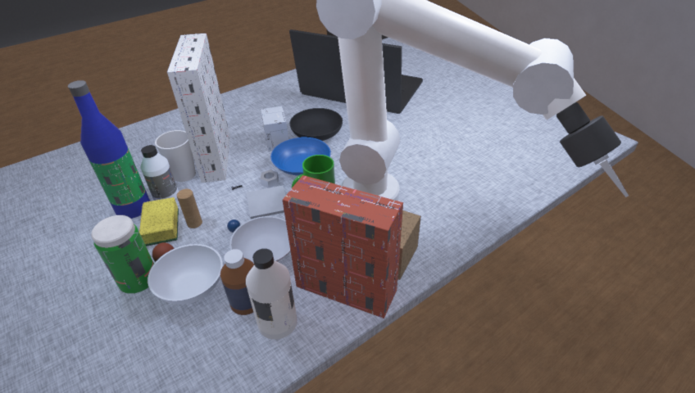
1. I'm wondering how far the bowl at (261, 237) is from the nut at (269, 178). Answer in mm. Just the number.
174
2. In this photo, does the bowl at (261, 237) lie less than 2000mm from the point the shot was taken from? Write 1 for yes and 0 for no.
1
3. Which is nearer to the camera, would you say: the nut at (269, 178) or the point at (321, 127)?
nut at (269, 178)
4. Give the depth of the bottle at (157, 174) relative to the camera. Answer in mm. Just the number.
967
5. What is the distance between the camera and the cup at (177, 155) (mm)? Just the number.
1016
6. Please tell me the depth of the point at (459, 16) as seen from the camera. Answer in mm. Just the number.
750
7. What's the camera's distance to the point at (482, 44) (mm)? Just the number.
749
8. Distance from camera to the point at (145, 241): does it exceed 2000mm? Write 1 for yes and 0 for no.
0
